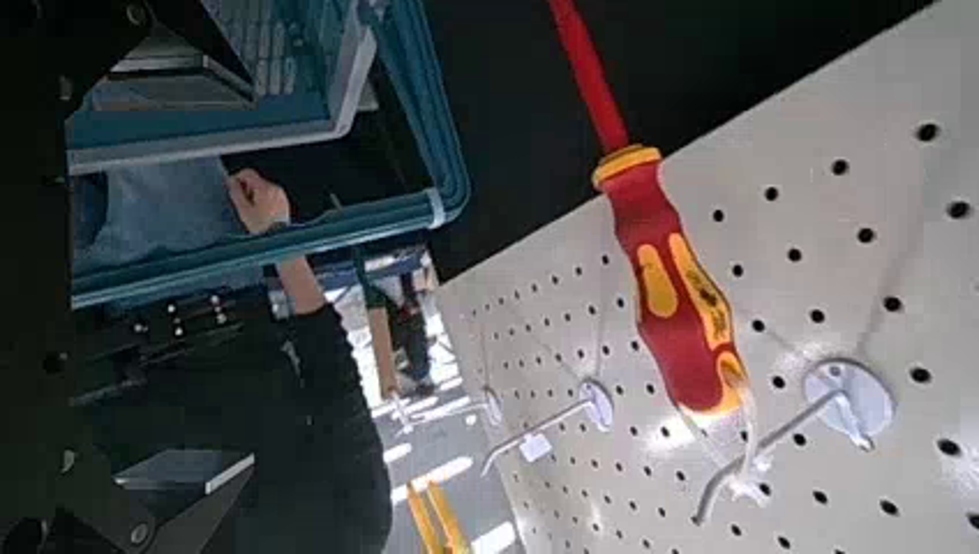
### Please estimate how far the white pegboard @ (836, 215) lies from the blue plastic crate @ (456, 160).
160 millimeters

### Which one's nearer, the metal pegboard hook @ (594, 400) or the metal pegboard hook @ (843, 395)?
the metal pegboard hook @ (843, 395)

